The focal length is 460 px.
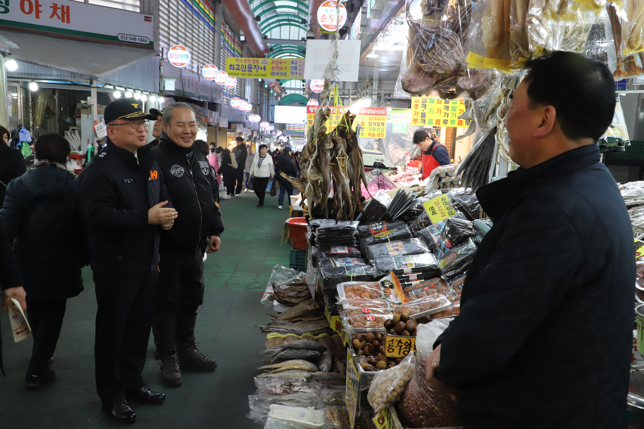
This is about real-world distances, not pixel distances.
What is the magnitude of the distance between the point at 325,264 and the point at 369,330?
1055 mm

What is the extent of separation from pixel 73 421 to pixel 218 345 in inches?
56.2

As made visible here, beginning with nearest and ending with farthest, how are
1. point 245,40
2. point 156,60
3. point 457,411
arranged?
point 457,411 < point 156,60 < point 245,40

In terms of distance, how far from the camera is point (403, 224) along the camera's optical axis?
4184 millimetres

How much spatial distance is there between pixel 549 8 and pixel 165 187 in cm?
262

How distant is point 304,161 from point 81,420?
2563mm

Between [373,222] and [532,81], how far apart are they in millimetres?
3192

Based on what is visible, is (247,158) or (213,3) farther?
(213,3)

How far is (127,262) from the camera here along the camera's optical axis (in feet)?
9.35

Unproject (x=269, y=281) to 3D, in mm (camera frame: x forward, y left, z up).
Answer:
(5938, 681, -869)

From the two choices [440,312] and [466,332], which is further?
[440,312]

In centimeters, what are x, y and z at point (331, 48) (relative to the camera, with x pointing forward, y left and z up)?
(479, -10, 173)

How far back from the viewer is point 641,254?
7.47 feet

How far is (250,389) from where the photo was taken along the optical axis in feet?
11.4

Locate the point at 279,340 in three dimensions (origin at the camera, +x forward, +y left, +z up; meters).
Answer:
(3.81, 0.35, -1.04)

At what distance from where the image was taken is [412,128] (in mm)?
13430

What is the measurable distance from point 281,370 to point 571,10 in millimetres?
2828

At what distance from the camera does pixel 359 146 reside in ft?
13.1

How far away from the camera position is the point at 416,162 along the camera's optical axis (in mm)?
11844

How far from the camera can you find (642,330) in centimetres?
157

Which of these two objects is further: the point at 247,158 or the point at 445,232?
the point at 247,158

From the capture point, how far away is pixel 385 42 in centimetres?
797

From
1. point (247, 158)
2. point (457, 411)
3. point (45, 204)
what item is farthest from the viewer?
point (247, 158)
